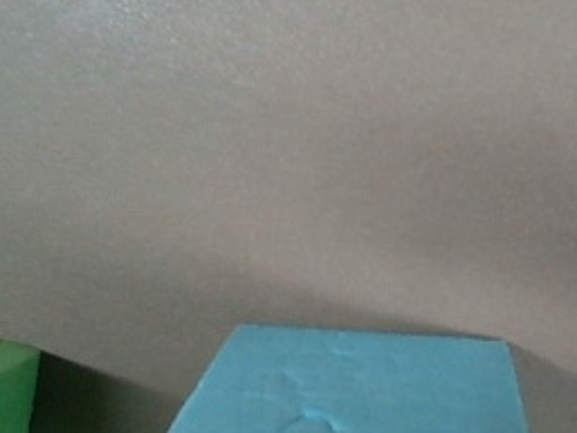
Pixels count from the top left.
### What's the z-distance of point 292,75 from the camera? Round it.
It's roughly 18cm from the lens.

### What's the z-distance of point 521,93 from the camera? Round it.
It's roughly 18cm from the lens.

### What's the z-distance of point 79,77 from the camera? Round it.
It's roughly 19cm from the lens.

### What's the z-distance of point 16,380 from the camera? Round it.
It's roughly 19cm from the lens.

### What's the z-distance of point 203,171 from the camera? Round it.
It's roughly 19cm from the lens.

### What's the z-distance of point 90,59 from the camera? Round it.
It's roughly 19cm from the lens.

